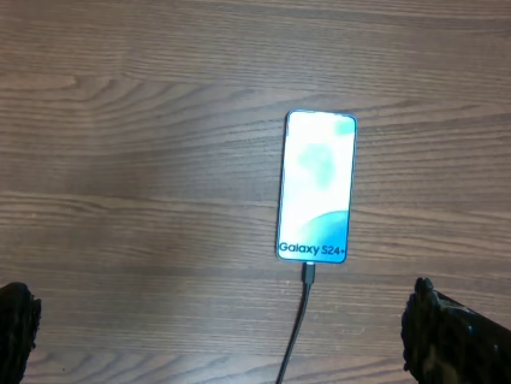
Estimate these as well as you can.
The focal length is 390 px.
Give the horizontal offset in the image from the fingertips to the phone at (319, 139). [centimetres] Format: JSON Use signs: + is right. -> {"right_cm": 9.8}
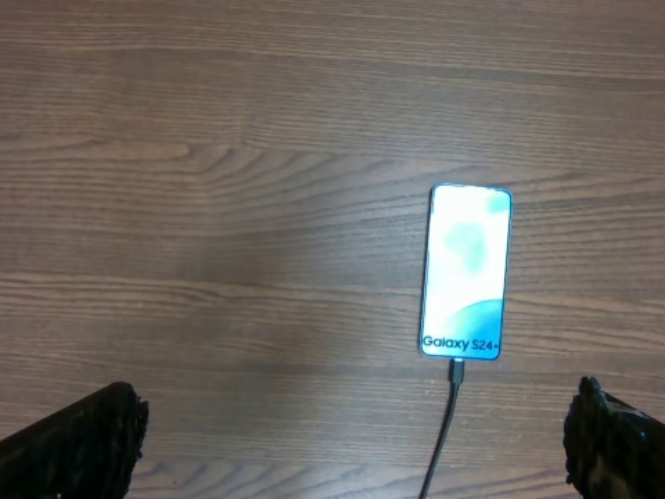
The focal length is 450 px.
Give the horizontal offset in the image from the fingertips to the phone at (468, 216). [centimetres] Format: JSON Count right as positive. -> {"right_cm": 9.8}
